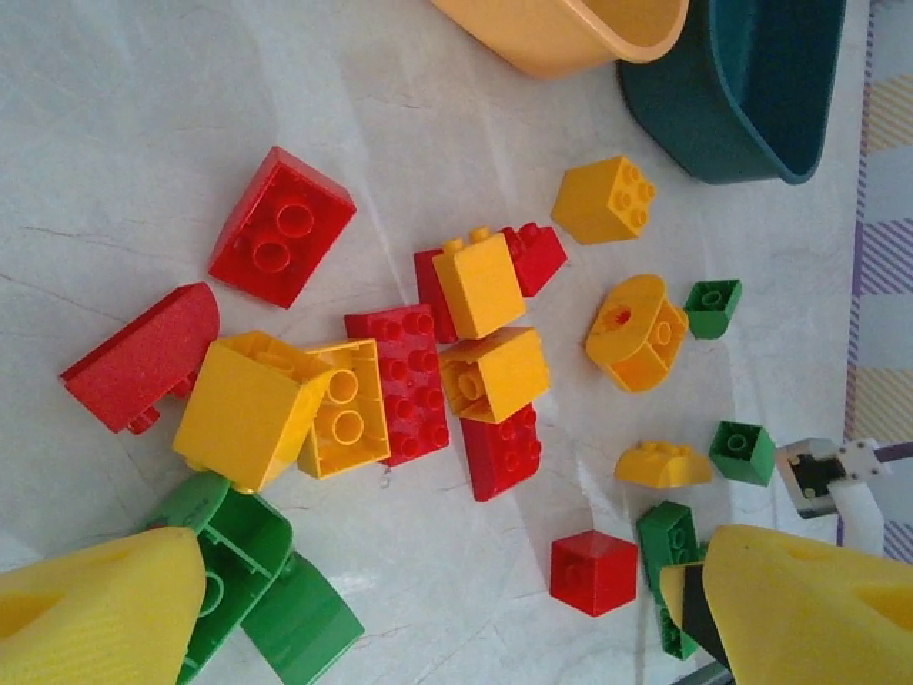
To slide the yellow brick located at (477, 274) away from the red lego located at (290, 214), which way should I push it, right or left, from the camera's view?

right

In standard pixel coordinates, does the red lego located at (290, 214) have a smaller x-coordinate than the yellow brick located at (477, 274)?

yes

